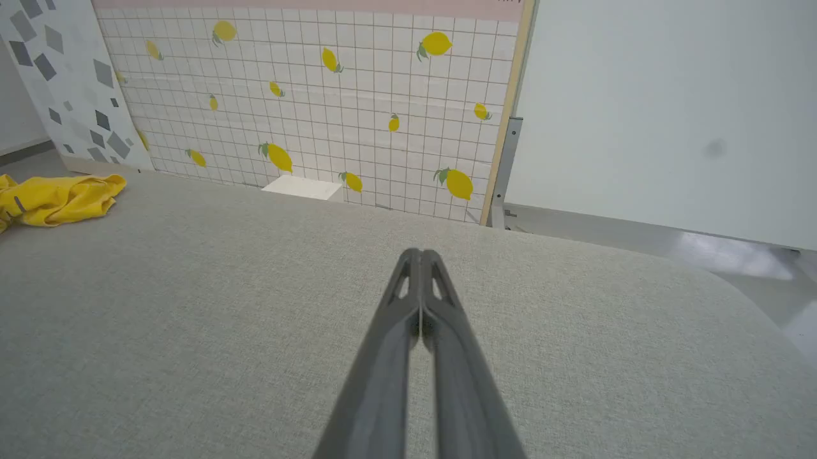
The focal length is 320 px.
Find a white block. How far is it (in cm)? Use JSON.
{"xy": [293, 185], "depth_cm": 98.2}
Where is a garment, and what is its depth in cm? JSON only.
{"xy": [64, 199], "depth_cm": 38.1}
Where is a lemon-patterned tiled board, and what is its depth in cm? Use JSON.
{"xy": [350, 97], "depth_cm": 85.3}
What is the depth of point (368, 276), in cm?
33.1
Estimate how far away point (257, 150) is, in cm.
101.3
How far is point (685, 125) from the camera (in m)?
0.852
